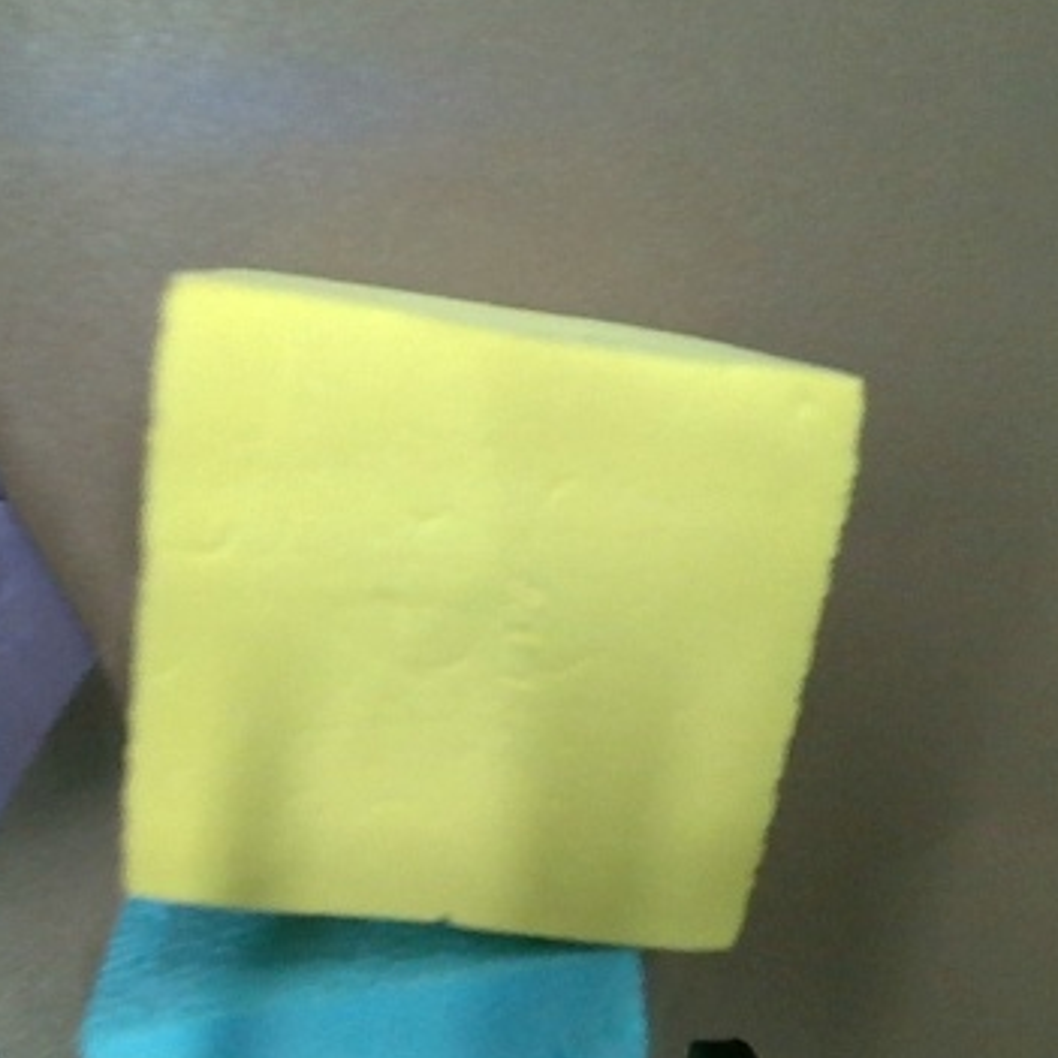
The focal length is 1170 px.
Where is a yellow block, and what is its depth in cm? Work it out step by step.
Pixel: (483, 595)
Edge pixels: (142, 577), (806, 660)
Size in pixels = √((806 − 142)² + (660 − 577)²) = 669 px
Real size ≈ 6.2 cm
Depth = focal length × real size / size in pixels = 1170 × 6.2 / 669 = 10.8 cm
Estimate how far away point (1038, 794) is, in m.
0.178
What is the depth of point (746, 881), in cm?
11.7
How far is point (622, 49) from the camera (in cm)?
14.5
